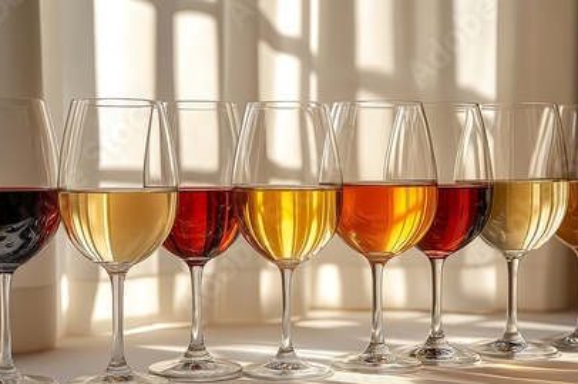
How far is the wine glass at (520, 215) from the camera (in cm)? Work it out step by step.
Edge pixels: (526, 102), (515, 359)
True span: about 21.6 cm
Apparent span = sqrt((526 - 515)^2 + (359 - 102)^2) = 257 px
Focal length: about 1760 px
Distance from the camera = focal length * true span / apparent span = 1760 * 21.6 / 257 = 147.9 cm
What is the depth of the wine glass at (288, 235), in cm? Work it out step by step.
Edge pixels: (286, 100), (286, 379)
True span: about 21.1 cm
Apparent span = 379 - 100 = 279 px
Distance from the camera = focal length * true span / apparent span = 1760 * 21.1 / 279 = 133.1 cm
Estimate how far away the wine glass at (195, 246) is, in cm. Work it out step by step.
Edge pixels: (195, 100), (194, 382)
True span: about 22.1 cm
Apparent span = sqrt((195 - 194)^2 + (382 - 100)^2) = 282 px
Distance from the camera = focal length * true span / apparent span = 1760 * 22.1 / 282 = 137.9 cm
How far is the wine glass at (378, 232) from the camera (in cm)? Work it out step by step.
Edge pixels: (383, 100), (383, 374)
True span: about 21.4 cm
Apparent span = 374 - 100 = 274 px
Distance from the camera = focal length * true span / apparent span = 1760 * 21.4 / 274 = 137.5 cm
